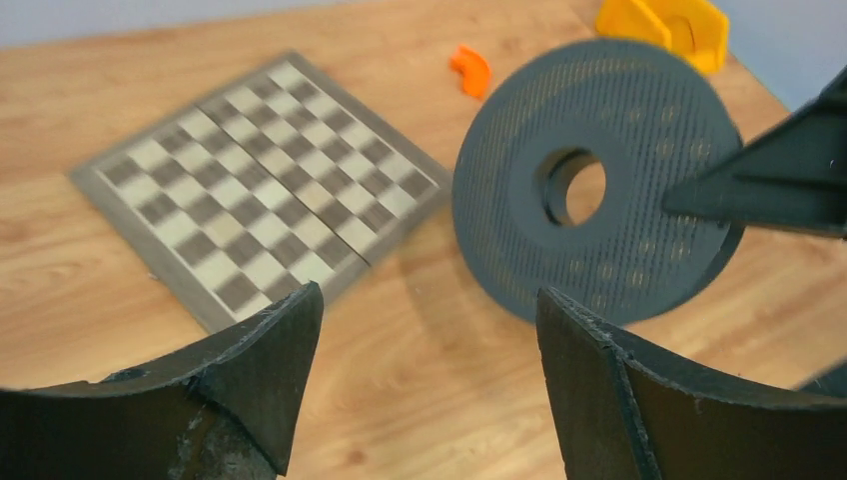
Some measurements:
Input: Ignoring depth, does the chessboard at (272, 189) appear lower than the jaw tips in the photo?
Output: no
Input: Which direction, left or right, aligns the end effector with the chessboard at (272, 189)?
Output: left
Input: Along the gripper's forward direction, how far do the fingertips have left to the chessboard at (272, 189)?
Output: 24.1 cm
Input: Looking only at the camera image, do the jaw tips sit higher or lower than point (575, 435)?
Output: higher
